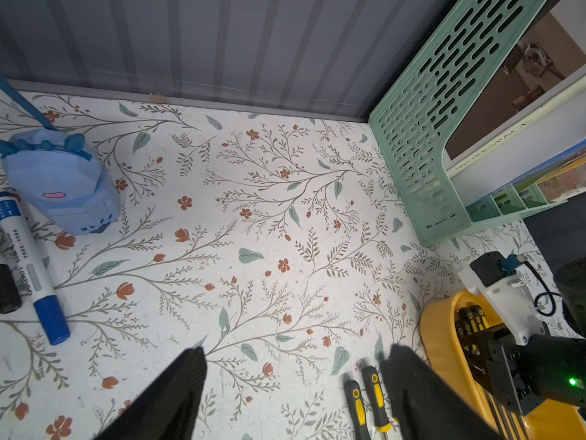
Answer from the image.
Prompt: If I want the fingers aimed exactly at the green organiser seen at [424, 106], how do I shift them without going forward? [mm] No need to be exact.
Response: Shift it 199 mm right and 63 mm up.

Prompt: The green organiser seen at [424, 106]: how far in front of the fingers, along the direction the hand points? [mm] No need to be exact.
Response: Around 344 mm to go.

